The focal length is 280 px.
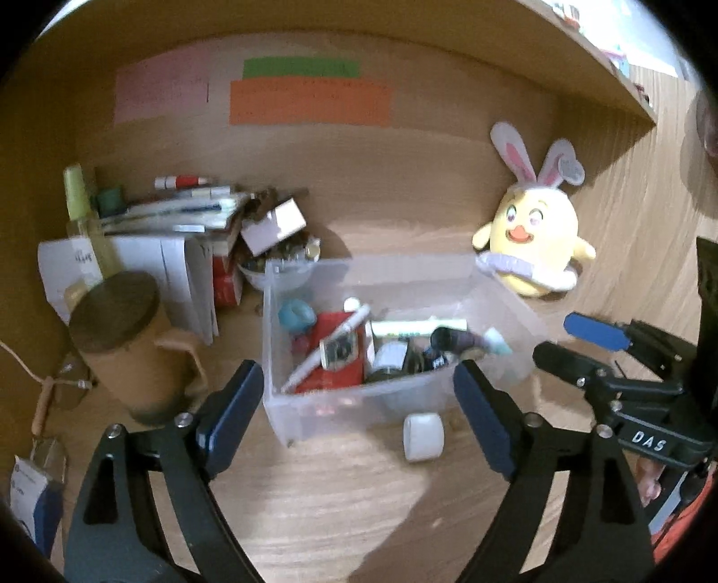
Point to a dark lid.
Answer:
(116, 310)

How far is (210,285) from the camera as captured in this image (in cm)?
26.4

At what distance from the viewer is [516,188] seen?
1.173 feet

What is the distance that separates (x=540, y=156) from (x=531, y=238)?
20.0 cm

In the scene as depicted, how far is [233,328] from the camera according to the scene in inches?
11.78

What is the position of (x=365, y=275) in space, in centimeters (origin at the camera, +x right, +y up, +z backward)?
(0.7, 1.7, -30.8)

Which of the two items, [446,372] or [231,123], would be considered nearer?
[446,372]

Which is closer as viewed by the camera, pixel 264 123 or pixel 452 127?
pixel 264 123

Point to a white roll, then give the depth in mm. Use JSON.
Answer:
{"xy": [422, 436], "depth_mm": 180}

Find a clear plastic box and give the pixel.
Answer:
(340, 404)

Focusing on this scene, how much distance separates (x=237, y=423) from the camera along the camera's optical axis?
0.080 m

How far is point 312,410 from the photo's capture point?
165 mm

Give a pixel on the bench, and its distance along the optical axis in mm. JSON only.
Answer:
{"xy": [336, 493], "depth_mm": 167}

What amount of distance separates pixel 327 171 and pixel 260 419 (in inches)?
12.14

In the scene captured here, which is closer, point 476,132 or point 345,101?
point 345,101

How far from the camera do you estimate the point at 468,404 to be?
0.093 metres

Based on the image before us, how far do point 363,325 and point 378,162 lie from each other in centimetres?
22.5

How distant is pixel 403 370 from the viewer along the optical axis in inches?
8.05

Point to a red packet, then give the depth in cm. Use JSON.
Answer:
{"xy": [347, 376], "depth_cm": 22.2}

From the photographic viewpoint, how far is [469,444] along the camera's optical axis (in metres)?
0.206

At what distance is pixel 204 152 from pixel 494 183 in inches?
17.72

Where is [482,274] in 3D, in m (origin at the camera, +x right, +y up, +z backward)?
(0.155, 0.020, -0.324)
